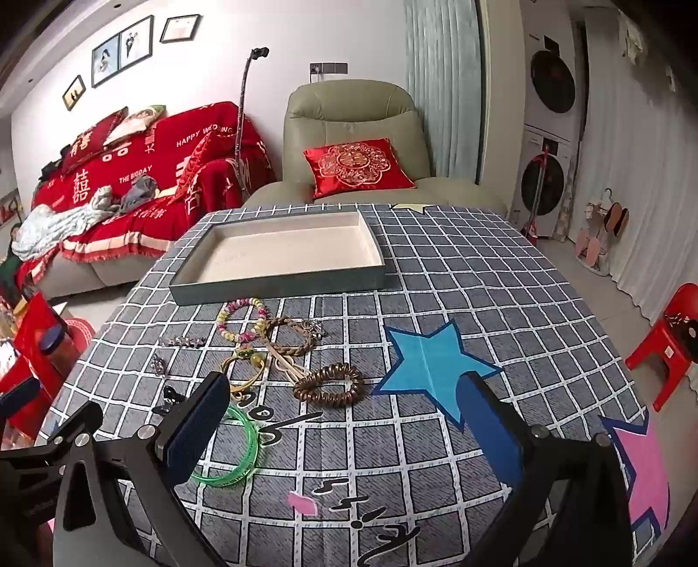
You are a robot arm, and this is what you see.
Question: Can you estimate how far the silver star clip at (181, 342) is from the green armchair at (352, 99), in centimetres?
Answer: About 143.3 centimetres.

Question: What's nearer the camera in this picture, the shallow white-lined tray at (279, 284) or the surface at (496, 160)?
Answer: The shallow white-lined tray at (279, 284).

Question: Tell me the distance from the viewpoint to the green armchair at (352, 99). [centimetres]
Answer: About 114.6 centimetres.

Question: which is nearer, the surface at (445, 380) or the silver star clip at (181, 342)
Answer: The surface at (445, 380).

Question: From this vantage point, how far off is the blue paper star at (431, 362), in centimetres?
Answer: About 25.1 centimetres.

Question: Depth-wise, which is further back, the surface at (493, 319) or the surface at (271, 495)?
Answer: The surface at (493, 319).

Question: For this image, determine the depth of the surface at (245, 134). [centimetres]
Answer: About 136.8 centimetres.

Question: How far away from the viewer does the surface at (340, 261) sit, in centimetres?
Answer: About 39.9 centimetres.

